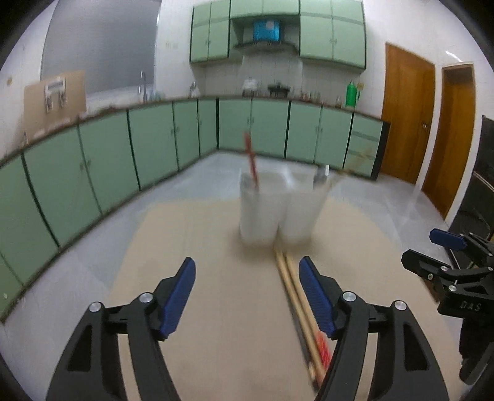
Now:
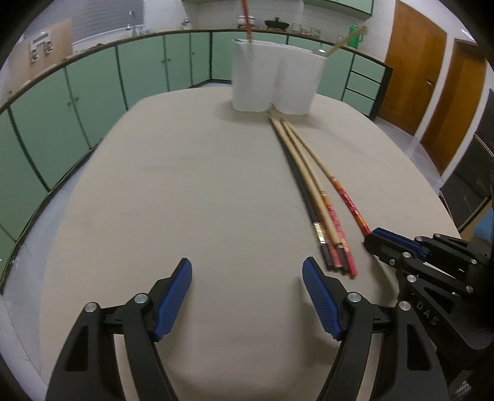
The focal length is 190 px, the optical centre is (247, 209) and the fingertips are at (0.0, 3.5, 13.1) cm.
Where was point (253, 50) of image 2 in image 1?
[259, 198]
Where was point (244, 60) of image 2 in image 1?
[252, 204]
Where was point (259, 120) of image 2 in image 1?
[264, 259]
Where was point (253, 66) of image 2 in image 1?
[259, 211]
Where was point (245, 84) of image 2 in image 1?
[252, 223]
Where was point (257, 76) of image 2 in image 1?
[263, 217]
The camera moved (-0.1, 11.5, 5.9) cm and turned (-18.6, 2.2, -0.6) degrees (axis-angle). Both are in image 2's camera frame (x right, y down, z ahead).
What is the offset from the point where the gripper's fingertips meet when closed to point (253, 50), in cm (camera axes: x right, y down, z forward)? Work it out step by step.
Match in image 1: (259, 198)
Lens distortion: too large to triangulate
Depth by eye ≈ 19.1 cm
Right of the camera ≈ 0.9 cm
Down from the camera ≈ -21.8 cm
Offset = (right, down, depth) − fingertips = (0.9, -21.8, 19.1) − (0.0, 3.5, 13.1) = (0.9, -25.3, 6.0) cm
Between the fingers? no
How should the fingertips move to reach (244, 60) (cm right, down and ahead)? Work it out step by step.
Match in image 1: (252, 204)
Lens distortion: too large to triangulate
Depth by eye ≈ 20.8 cm
Right of the camera ≈ -0.3 cm
Down from the camera ≈ -21.2 cm
Offset = (right, down, depth) − fingertips = (-0.3, -21.2, 20.8) − (0.0, 3.5, 13.1) = (-0.3, -24.7, 7.7) cm
Between the fingers? no
